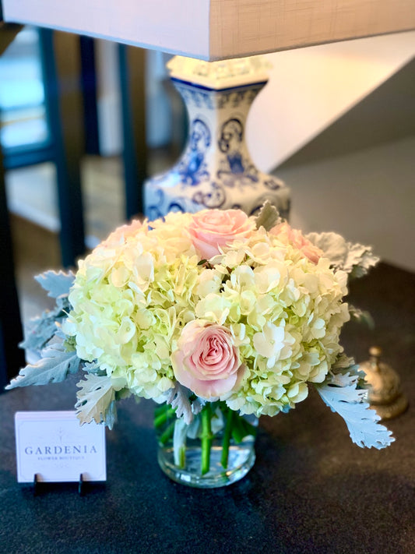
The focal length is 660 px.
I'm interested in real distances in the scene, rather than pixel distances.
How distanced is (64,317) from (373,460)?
1.71ft

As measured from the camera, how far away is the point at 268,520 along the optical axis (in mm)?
918

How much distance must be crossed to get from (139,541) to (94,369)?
0.25 meters

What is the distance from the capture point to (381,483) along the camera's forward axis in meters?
0.98

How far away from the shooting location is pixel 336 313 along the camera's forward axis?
0.79m

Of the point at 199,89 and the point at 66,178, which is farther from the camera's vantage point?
the point at 66,178

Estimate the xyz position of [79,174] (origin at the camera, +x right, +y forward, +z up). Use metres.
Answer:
(-0.38, 1.98, 0.31)

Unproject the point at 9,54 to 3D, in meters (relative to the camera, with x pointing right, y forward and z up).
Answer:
(-0.76, 2.55, 0.86)

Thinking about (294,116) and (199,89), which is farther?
(294,116)

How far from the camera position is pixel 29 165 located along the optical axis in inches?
83.4

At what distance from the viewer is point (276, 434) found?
1.09 m

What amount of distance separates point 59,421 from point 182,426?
6.7 inches

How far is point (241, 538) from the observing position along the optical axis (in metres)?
0.89

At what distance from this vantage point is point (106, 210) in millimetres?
3246

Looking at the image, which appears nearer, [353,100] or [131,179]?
[353,100]

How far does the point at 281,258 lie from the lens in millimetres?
773

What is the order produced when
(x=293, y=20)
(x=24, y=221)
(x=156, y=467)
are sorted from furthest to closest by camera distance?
1. (x=24, y=221)
2. (x=156, y=467)
3. (x=293, y=20)

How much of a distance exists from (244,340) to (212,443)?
0.31 meters

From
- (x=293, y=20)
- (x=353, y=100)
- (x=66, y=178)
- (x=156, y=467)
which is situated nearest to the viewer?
(x=293, y=20)

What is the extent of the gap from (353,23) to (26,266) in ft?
4.40

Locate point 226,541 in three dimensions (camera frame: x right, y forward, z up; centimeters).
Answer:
(3, 88, -35)

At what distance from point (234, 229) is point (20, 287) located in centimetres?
92

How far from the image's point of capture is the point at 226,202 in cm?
116
